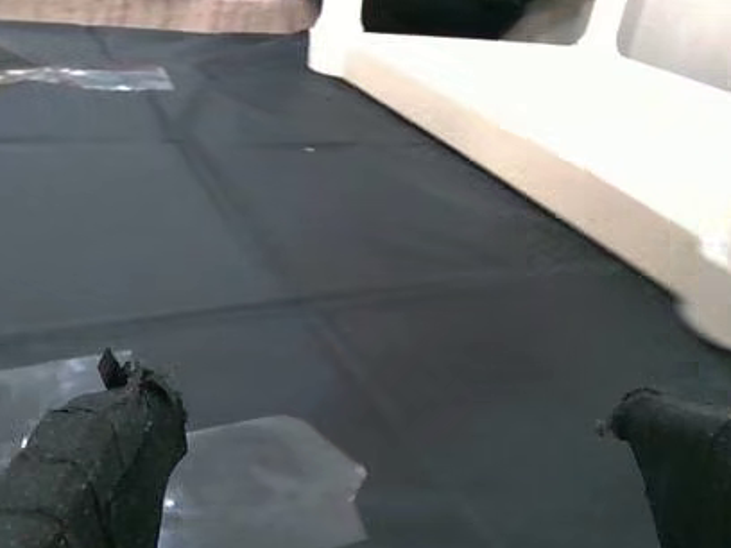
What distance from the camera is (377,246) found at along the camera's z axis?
0.330 metres

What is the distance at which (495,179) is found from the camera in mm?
441

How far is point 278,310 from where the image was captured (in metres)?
0.266

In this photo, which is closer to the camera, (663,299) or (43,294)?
(43,294)

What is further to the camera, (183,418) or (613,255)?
(613,255)

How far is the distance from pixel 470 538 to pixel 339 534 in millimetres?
33

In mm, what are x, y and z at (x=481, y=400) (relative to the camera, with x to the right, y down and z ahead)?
(37, 41, 234)

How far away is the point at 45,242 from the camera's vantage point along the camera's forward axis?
0.940 feet

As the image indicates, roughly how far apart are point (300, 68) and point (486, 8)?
0.307 meters

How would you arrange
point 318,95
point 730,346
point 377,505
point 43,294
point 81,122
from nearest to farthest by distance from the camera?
1. point 377,505
2. point 43,294
3. point 730,346
4. point 81,122
5. point 318,95

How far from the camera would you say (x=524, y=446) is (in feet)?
0.707

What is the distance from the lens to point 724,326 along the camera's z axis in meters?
0.297

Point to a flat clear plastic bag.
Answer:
[255,495]

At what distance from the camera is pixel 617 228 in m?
0.366

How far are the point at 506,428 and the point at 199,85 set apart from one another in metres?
0.399

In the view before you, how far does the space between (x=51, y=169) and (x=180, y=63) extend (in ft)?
0.857

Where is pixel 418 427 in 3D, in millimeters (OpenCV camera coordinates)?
(16, 46, 218)

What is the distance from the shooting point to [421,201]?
15.25 inches
